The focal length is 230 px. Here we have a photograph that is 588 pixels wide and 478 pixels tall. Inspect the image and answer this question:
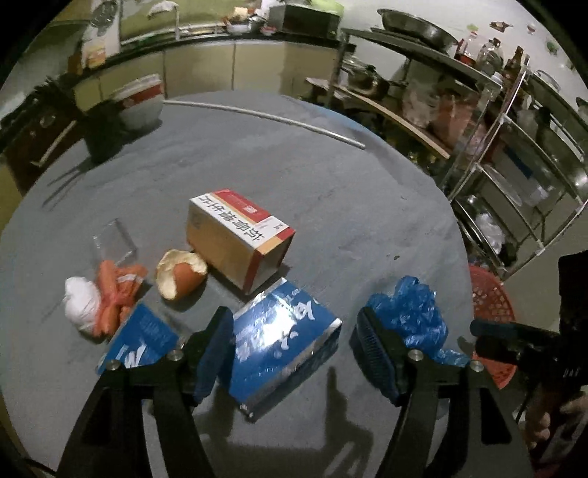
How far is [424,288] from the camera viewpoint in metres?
0.148

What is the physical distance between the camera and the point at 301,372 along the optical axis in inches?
5.57

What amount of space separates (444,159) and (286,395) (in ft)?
2.267

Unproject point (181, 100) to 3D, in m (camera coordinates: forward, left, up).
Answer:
(0.445, 0.298, 0.404)

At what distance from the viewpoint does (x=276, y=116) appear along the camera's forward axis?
39.8 cm

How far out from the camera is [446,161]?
1.655 ft

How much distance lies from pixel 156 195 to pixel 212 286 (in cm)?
15.3

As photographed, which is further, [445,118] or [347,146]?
[445,118]

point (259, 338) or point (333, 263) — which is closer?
point (259, 338)

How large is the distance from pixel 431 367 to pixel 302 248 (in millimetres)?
177

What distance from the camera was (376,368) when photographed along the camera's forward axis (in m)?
0.083

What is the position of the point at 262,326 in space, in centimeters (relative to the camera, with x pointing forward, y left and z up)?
(14.0, 2.0, -4.8)

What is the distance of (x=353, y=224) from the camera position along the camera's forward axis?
259 mm

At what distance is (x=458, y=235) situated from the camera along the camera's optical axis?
0.927 feet

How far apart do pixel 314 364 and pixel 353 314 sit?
6.3 centimetres

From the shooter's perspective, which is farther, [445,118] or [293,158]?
[445,118]

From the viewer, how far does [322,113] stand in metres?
0.453

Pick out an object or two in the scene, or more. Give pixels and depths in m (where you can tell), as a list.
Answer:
- crumpled blue plastic bag (412, 313): 0.137 m
- orange peel (180, 274): 0.159 m
- thin white rod (265, 116): 0.399 m
- red-and-white cardboard box (239, 239): 0.156 m
- grey table (331, 184): 0.297 m
- red basket (493, 302)
